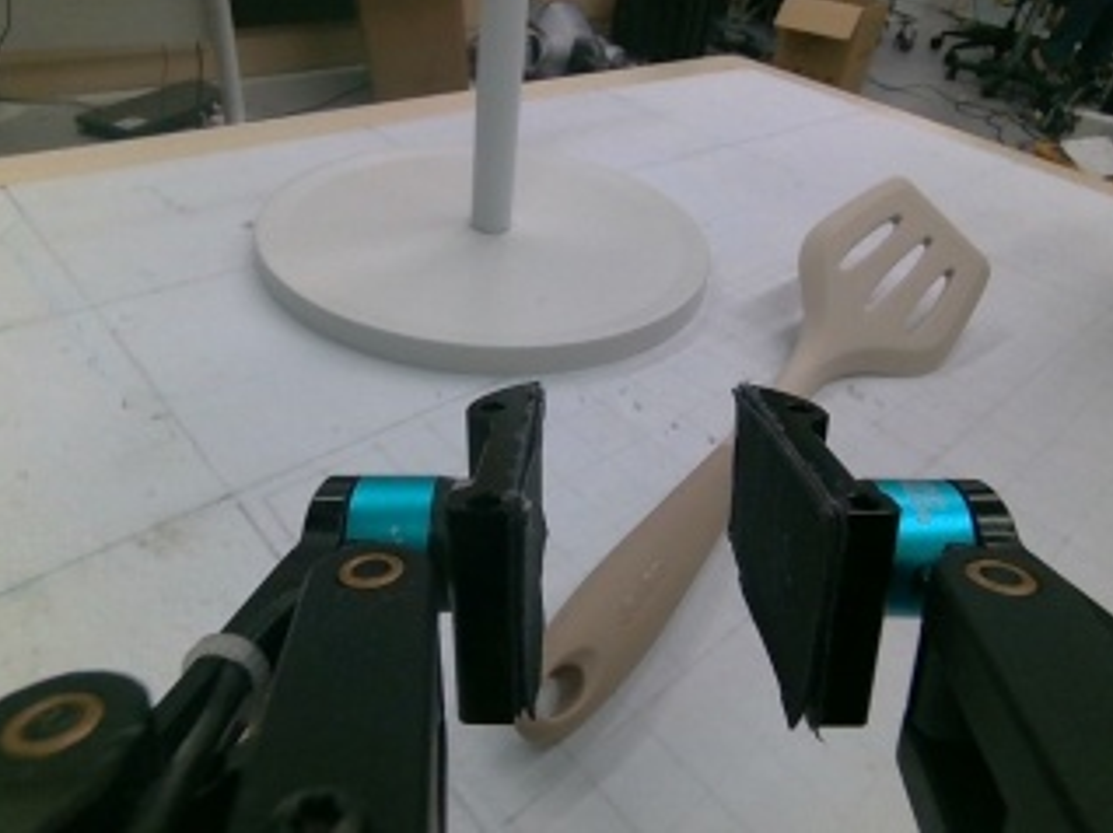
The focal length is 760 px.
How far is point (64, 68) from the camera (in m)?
2.187
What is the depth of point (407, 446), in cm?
25.4
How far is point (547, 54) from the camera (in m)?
2.471
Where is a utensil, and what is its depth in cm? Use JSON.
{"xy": [862, 281], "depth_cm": 32.3}
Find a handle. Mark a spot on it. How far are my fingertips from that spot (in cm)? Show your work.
Where the fingertips would meet: pixel (632, 463), depth ~ 11.4 cm
Handle: pixel (607, 628), depth ~ 18.6 cm
Forward = object depth - fingertip depth = 18.6 - 11.4 = 7.2 cm
Right of the fingertips ~ 0.0 cm
Down from the fingertips ~ 4.5 cm
Distance = sqrt(forward**2 + right**2 + down**2) = sqrt(7.2**2 + 0.0**2 + 4.5**2) = 8.5 cm
